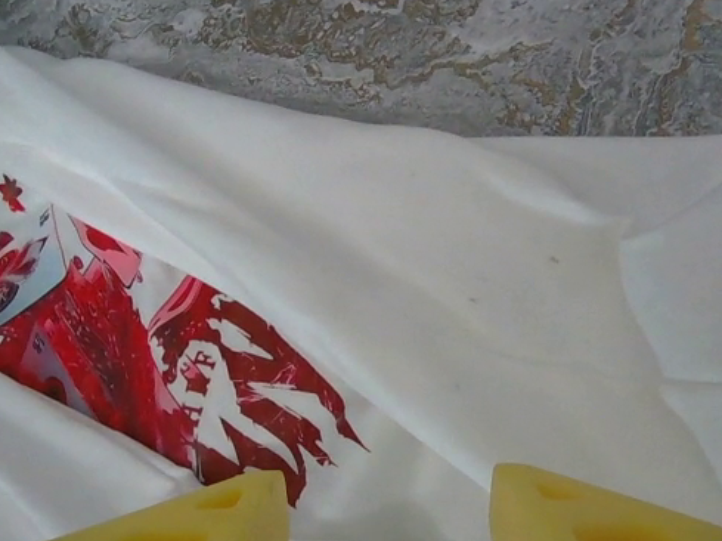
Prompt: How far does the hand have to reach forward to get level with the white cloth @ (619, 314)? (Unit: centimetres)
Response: Around 6.7 centimetres

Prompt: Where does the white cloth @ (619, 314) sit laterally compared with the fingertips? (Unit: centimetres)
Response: Right 6.3 centimetres

